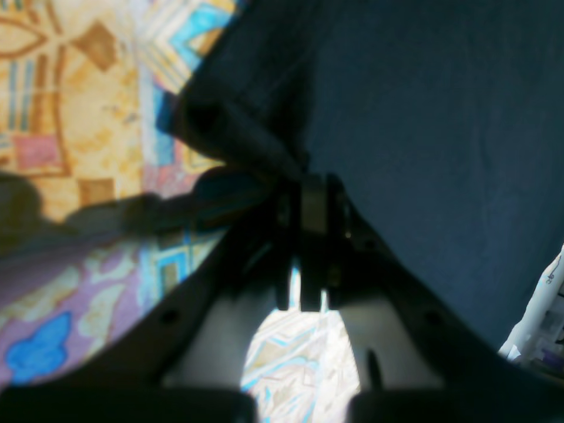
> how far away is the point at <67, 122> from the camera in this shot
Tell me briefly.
Estimated at 71 millimeters.
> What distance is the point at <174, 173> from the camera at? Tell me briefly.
Roughly 91 millimeters from the viewpoint.
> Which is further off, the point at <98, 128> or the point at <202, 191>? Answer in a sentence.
The point at <202, 191> sits farther back.
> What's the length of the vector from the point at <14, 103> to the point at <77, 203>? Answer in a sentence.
The distance is about 23 millimeters.
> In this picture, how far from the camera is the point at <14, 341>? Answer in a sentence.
The depth is 81 millimeters.
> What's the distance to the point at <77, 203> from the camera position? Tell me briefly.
About 78 millimeters from the camera.
